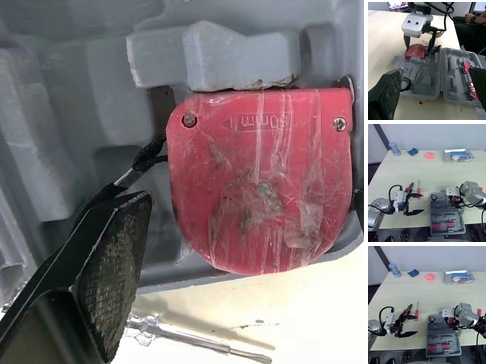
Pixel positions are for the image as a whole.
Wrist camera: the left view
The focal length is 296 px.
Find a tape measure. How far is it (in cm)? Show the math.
Pixel: (261, 178)
Opposite edges: (257, 91), (264, 273)
Apparent size = √((264 - 257)² + (273 - 91)²) = 182 px
Real size ≈ 5.6 cm
Distance from the camera = focal length × real size / apparent size = 296 × 5.6 / 182 = 9.1 cm
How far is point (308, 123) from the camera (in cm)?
8.9
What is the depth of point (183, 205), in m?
0.09
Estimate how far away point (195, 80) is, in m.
0.09
